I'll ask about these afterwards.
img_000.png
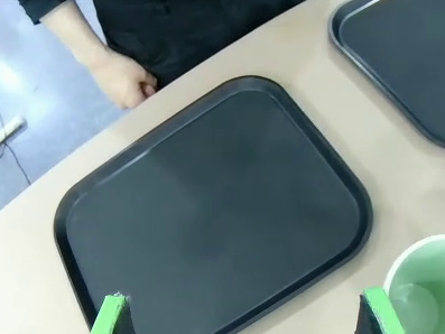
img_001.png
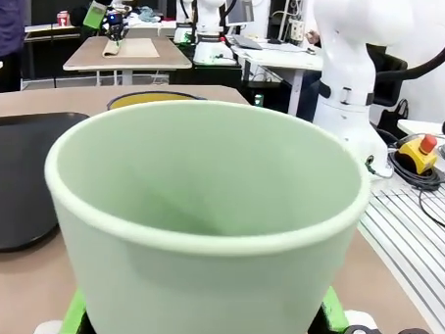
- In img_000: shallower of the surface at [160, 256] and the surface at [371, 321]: the surface at [371, 321]
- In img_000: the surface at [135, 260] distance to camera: 0.459 metres
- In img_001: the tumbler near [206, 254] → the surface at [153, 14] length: 4.024 metres
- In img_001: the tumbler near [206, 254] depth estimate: 0.059 metres
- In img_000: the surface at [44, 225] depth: 0.522 metres
